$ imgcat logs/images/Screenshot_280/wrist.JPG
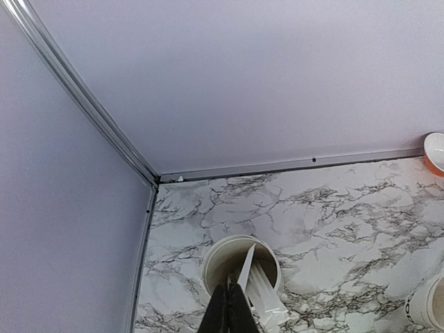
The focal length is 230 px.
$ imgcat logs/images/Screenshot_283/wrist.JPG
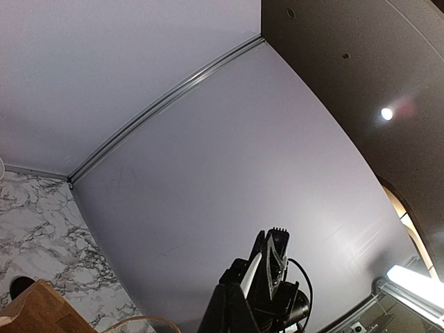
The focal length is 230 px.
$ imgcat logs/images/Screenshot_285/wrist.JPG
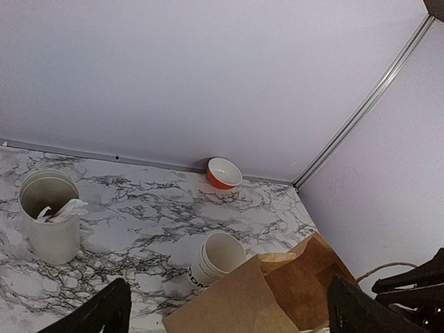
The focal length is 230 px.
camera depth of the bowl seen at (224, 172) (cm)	76.6
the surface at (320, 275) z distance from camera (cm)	28.3
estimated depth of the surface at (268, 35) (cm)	50.7
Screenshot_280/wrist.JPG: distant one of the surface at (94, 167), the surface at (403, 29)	surface at (94, 167)
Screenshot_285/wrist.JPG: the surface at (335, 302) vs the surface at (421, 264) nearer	surface at (335, 302)
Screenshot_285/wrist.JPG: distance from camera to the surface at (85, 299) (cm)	32.9
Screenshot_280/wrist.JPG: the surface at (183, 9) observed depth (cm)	28.5
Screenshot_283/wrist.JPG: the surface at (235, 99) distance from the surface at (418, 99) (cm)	138.3
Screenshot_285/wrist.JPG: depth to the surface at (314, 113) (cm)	75.7
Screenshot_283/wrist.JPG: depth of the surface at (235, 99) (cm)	79.9
